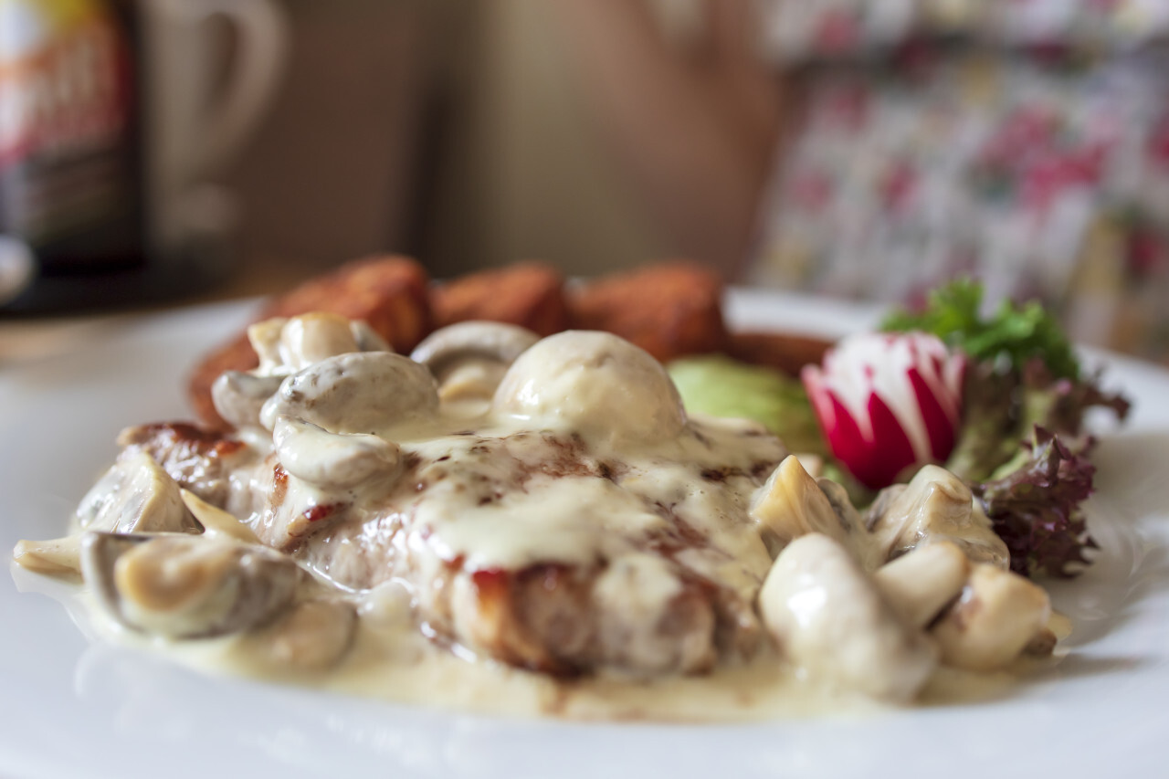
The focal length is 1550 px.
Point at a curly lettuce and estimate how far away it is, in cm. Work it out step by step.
Position in the image: (1019, 423)
Opposite edges: (975, 282), (1068, 574)
Size in the image = sqrt((1068 - 975)^2 + (574 - 282)^2) = 306 px
Actual size: about 7.2 cm
Distance from the camera = focal length * actual size / size in the image = 1550 * 7.2 / 306 = 36.5 cm
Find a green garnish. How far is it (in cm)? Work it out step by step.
Position in the image: (992, 332)
Opposite edges: (889, 316), (1078, 361)
Size in the image = sqrt((1078 - 889)^2 + (361 - 316)^2) = 194 px
Actual size: about 4.9 cm
Distance from the camera = focal length * actual size / size in the image = 1550 * 4.9 / 194 = 39.1 cm
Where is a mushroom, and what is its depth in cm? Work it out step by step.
Position in the image: (186, 582)
Opposite edges: (83, 572), (293, 593)
Size in the image = sqrt((293 - 83)^2 + (593 - 572)^2) = 211 px
Actual size: about 3.5 cm
Distance from the camera = focal length * actual size / size in the image = 1550 * 3.5 / 211 = 25.7 cm
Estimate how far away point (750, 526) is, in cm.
27.8
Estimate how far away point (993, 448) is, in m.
0.362
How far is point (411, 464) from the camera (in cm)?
27.7
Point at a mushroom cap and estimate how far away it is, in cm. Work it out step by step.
Position in the image: (594, 388)
Opposite edges: (508, 372), (680, 405)
Size in the image = sqrt((680 - 508)^2 + (405 - 372)^2) = 175 px
Actual size: about 3.4 cm
Distance from the camera = focal length * actual size / size in the image = 1550 * 3.4 / 175 = 30.1 cm
